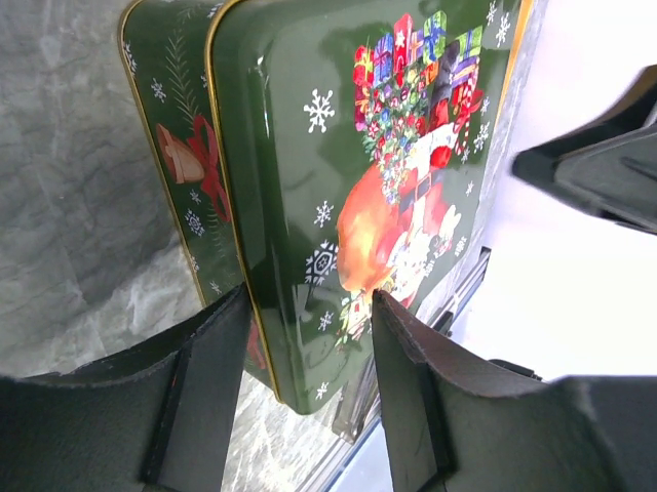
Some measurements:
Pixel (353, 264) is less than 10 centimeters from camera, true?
no

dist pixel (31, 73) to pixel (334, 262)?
10.4 centimeters

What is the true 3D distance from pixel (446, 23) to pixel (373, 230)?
7.9 centimeters

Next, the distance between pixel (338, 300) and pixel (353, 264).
1.5 centimeters

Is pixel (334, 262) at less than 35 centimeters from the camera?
yes

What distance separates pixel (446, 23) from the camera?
14.3 centimeters

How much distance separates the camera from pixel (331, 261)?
14.3 centimeters

